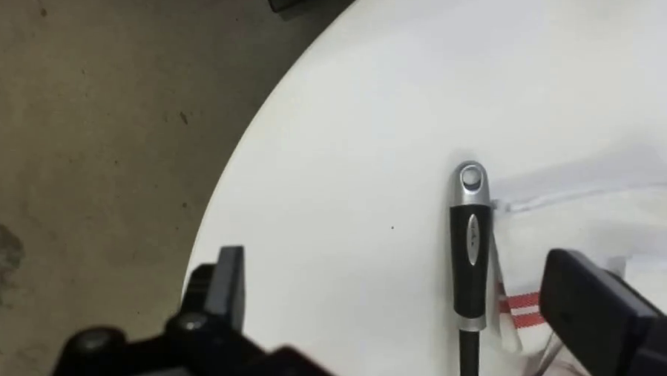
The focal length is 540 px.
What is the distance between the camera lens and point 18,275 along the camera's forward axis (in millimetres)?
1355

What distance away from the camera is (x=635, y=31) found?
412mm

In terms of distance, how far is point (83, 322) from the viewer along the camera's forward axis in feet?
4.50

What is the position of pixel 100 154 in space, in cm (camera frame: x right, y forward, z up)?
(-56.2, 127.5, 8.2)

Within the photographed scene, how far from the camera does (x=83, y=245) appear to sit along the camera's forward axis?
4.351 ft

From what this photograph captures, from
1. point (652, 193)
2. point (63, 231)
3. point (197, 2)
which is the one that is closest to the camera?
point (652, 193)

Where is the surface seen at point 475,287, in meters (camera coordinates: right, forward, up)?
(0.107, 0.422, -0.076)

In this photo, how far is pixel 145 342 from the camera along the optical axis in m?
0.11

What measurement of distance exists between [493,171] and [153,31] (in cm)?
99.5

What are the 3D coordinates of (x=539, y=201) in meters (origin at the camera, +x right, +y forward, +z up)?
(0.152, 0.418, -0.011)

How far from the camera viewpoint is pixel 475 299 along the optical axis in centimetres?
42.3

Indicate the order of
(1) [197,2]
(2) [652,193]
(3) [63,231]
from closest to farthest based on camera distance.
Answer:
(2) [652,193] → (1) [197,2] → (3) [63,231]

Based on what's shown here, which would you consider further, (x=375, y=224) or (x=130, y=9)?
(x=130, y=9)

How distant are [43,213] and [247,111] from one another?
59.2 cm

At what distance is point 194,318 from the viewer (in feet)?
0.36

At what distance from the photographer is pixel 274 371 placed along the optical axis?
0.295 ft

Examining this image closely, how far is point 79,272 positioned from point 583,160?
1.26 metres

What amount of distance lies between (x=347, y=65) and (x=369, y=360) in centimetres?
25.0

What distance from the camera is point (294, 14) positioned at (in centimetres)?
117.4

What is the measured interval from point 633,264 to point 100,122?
1.17m

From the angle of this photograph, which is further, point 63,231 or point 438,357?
point 63,231

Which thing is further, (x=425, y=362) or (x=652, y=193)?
(x=425, y=362)

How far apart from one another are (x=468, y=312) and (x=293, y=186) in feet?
0.55
